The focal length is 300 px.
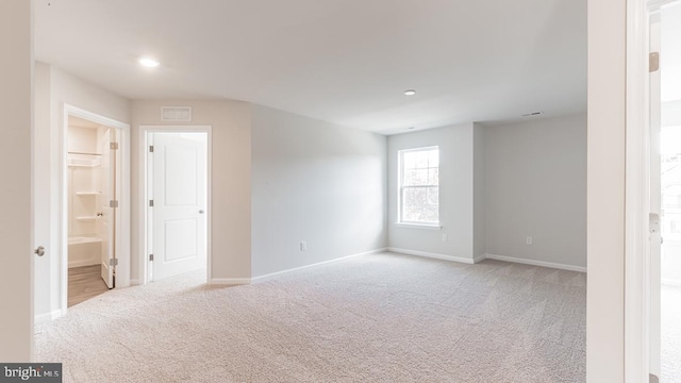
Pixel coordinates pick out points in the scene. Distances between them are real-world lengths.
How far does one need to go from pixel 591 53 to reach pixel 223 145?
3.74 meters

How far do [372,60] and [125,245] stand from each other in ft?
12.2

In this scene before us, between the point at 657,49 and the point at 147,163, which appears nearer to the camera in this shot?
the point at 657,49

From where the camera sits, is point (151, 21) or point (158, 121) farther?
point (158, 121)

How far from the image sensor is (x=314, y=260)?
4.90m

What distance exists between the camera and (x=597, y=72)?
4.72 ft

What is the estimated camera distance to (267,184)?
425 cm

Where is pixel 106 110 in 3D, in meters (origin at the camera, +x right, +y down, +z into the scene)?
(-2.74, -0.95, 3.57)

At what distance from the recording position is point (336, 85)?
343 cm

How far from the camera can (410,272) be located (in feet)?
15.0

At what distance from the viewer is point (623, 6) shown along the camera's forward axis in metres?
1.39

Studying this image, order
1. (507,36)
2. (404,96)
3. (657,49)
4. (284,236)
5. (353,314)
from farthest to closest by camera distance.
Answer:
(284,236) → (404,96) → (353,314) → (507,36) → (657,49)

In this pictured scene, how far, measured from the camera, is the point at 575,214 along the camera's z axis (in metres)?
4.70

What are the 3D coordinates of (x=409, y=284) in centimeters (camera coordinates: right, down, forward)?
(90, 122, 398)

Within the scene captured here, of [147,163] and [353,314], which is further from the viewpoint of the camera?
[147,163]

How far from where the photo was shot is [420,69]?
298 centimetres

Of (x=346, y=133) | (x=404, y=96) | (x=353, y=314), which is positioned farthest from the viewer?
(x=346, y=133)

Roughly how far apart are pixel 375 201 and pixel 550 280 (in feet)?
10.2

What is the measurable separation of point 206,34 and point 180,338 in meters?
2.43

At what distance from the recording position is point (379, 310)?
3.11 metres

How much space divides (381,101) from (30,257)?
145 inches

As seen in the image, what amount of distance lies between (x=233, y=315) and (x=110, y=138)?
2.83 m

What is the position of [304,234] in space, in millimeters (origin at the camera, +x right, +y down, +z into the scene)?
(-558, 675, 4770)
